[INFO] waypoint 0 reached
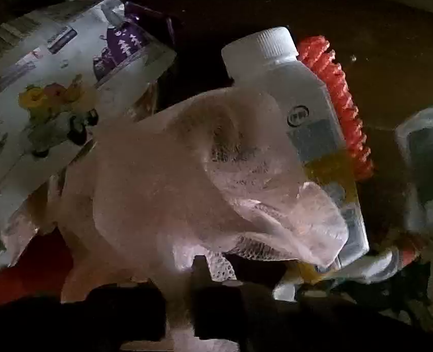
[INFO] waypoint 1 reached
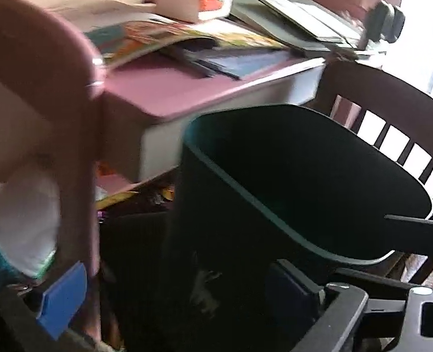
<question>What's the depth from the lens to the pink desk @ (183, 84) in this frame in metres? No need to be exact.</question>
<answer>about 0.43 metres</answer>
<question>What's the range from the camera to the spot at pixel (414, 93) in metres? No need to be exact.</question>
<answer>about 0.55 metres</answer>
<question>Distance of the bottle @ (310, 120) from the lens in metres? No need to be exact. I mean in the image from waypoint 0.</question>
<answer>about 0.18 metres</answer>
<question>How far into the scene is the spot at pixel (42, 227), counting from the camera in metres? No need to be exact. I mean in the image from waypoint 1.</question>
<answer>about 0.78 metres</answer>
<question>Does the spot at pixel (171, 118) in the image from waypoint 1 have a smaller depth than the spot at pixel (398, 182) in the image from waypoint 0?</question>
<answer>no</answer>
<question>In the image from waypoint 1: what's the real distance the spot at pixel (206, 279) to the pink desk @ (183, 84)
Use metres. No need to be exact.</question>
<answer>about 0.22 metres</answer>
